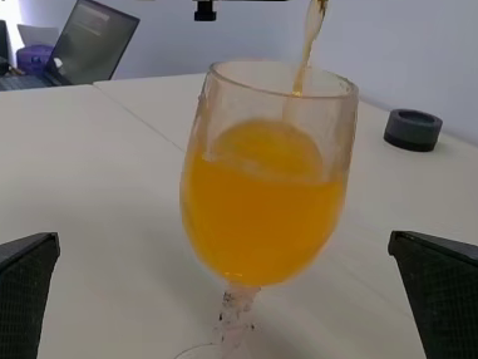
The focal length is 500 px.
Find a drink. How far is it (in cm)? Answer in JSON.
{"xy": [261, 196], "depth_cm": 17.8}
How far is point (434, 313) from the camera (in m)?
0.087
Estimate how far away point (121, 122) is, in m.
0.615
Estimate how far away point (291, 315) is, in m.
0.326
